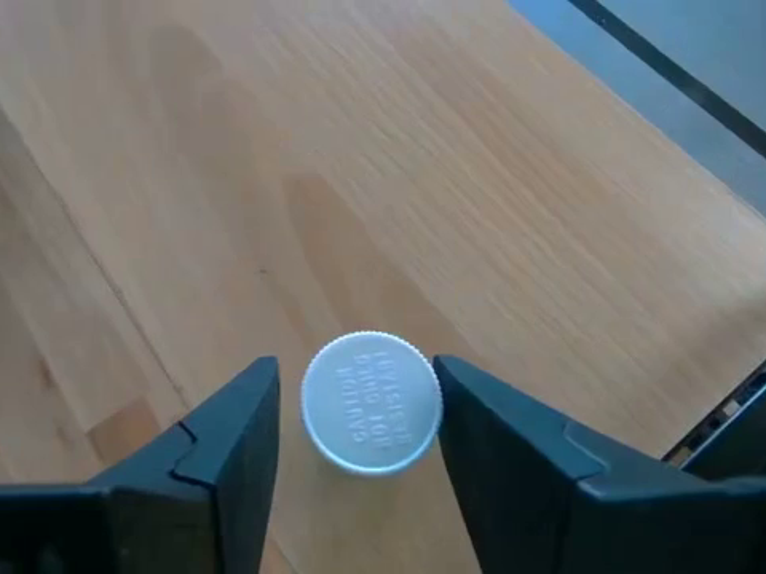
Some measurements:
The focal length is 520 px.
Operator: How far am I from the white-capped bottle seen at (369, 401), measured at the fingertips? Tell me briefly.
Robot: Close to 1.3 centimetres.
